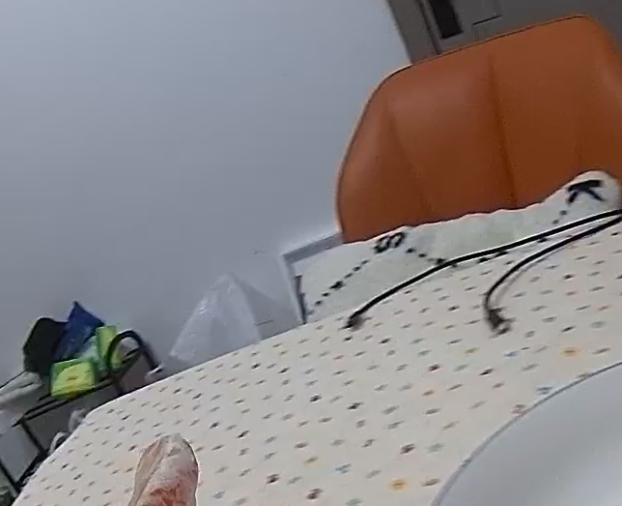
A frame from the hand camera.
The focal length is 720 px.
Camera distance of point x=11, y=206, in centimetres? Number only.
207.4
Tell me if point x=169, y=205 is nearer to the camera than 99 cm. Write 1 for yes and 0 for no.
0
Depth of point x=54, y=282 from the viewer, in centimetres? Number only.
212.3
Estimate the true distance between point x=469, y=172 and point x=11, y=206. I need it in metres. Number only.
1.574
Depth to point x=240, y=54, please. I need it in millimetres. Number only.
1804
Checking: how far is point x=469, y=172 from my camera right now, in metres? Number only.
0.992
